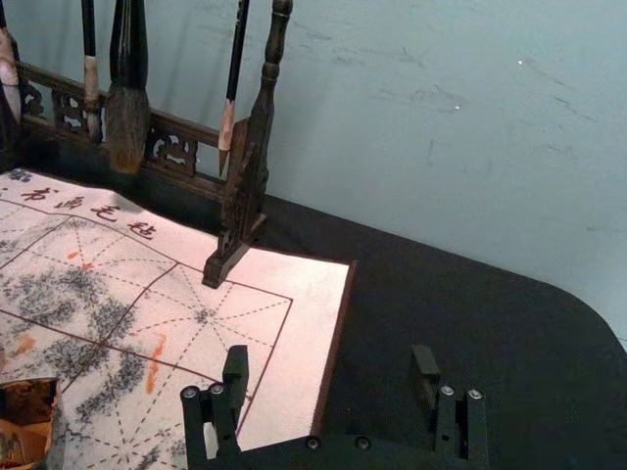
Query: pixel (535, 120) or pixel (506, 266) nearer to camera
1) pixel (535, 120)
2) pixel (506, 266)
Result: 1) pixel (535, 120)
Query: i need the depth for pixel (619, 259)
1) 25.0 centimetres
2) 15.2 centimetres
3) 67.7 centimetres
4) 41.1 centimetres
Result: 4) 41.1 centimetres
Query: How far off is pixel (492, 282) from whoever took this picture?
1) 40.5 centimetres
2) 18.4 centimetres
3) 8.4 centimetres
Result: 1) 40.5 centimetres
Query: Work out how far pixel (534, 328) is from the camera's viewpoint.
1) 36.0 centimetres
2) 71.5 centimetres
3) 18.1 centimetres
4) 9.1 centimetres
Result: 1) 36.0 centimetres
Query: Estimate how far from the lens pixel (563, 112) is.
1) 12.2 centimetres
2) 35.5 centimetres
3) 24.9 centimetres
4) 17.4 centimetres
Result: 2) 35.5 centimetres
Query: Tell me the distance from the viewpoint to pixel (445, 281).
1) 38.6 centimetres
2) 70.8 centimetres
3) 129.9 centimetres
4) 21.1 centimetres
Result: 1) 38.6 centimetres
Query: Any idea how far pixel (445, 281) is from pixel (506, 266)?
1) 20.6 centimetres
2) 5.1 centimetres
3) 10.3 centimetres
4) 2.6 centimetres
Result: 3) 10.3 centimetres
